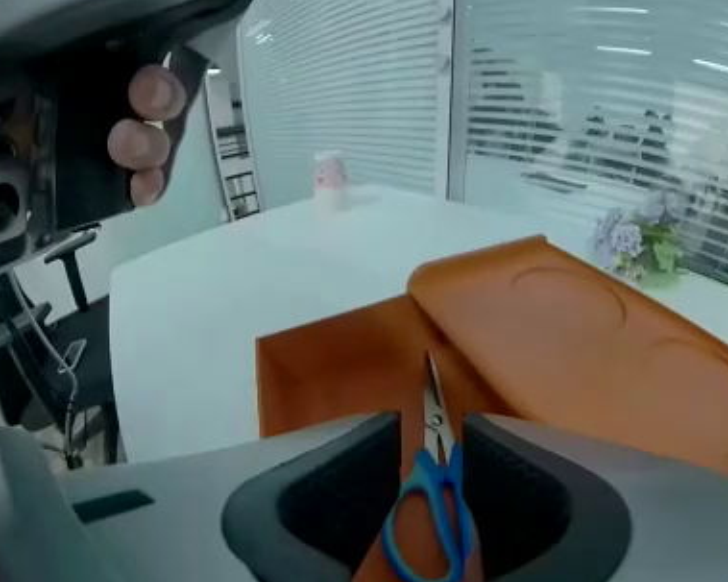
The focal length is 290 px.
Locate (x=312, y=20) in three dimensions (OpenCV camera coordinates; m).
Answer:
(-0.194, -0.751, 0.646)

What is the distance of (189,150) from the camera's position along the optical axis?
1533 mm

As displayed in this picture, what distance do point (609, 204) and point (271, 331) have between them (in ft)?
1.685

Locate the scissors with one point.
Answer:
[435, 438]

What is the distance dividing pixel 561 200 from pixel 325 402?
475 mm

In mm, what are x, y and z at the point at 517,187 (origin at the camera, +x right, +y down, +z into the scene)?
(275, -191, 457)

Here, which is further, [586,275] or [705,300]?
[705,300]

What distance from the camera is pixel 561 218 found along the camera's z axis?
418mm

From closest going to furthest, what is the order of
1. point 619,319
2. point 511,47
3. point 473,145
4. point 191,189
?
point 619,319 → point 511,47 → point 473,145 → point 191,189

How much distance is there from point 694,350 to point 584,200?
0.366 metres

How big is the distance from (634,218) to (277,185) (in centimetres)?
115.3

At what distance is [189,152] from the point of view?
1.535m

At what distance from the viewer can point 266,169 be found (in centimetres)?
115.9

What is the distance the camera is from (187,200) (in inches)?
63.69

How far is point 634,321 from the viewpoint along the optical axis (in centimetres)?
13.8

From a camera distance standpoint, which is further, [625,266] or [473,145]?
[473,145]

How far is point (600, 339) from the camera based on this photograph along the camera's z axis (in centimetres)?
13.8

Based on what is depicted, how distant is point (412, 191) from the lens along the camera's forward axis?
63.3cm
